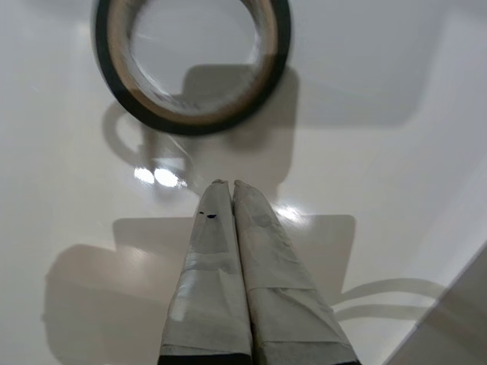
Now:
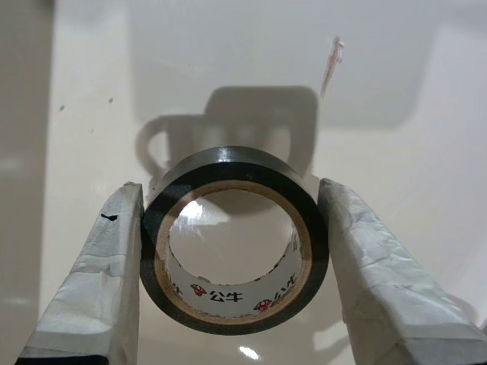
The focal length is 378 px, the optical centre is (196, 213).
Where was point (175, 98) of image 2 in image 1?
out of view
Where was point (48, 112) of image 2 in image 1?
out of view
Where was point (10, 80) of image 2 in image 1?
out of view
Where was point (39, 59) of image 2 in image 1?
out of view
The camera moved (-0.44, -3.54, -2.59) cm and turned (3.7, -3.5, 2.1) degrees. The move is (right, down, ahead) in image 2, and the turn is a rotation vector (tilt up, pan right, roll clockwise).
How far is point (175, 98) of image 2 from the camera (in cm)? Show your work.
Match in image 1: out of view, so can't triangulate
Depth by eye ≈ 15.4 cm
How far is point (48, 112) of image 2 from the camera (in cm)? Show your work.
Match in image 1: out of view, so can't triangulate
Depth by eye ≈ 15.8 cm
